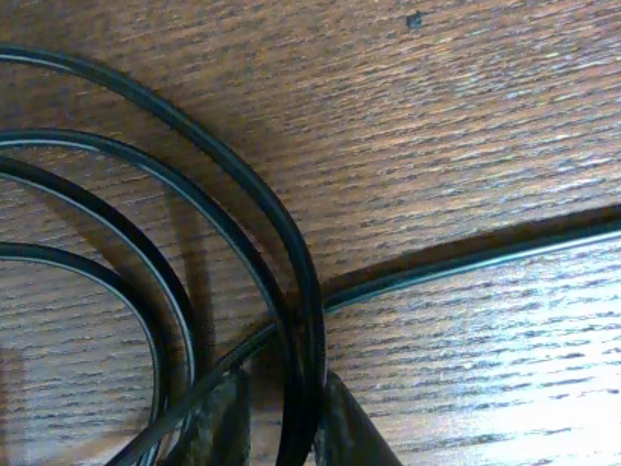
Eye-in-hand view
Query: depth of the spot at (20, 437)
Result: 10.8 centimetres
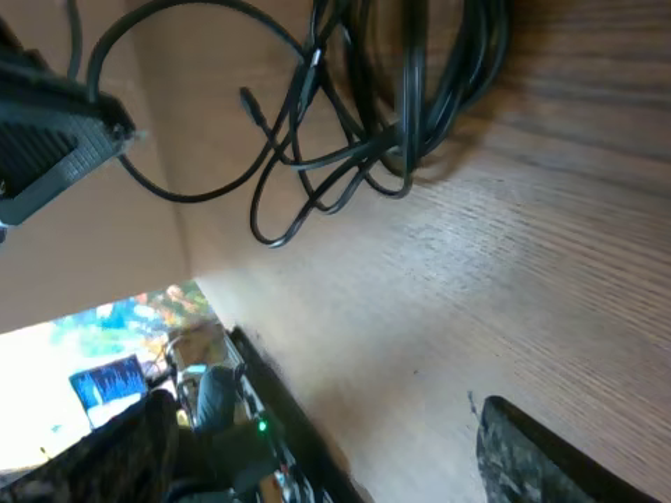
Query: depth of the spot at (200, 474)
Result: 43.0 centimetres
